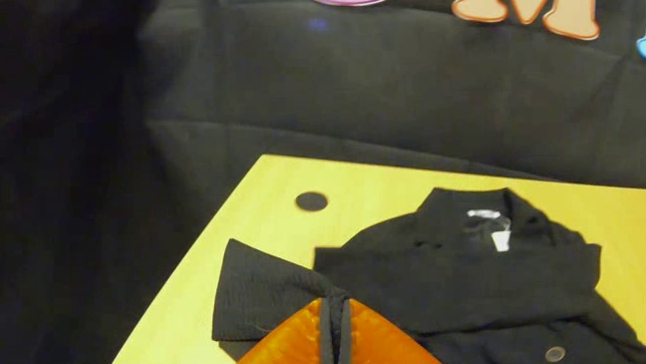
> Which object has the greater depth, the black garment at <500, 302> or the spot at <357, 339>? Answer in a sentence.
Out of the black garment at <500, 302> and the spot at <357, 339>, the one further from the camera is the black garment at <500, 302>.
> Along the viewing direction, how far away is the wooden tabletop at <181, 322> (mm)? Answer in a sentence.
Seen from the camera, the wooden tabletop at <181, 322> lies at a depth of 270mm.
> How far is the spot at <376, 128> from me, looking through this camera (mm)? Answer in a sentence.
The spot at <376, 128> has a depth from the camera of 685mm.
